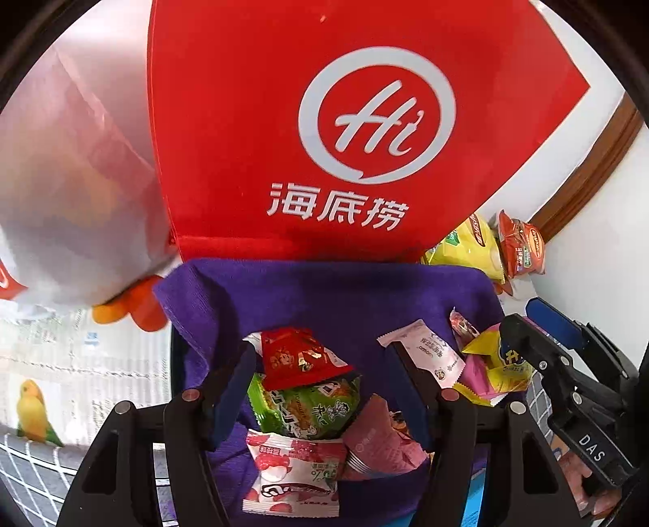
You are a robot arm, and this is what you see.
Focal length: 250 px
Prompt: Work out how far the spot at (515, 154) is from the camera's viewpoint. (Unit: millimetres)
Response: 111mm

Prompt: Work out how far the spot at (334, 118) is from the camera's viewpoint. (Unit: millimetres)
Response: 98mm

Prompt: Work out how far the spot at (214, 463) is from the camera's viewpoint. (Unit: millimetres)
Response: 119mm

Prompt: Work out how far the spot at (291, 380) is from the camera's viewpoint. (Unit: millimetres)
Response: 132mm

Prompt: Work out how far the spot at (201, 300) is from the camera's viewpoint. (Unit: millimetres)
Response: 152mm

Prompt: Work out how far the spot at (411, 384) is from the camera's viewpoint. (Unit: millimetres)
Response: 82mm

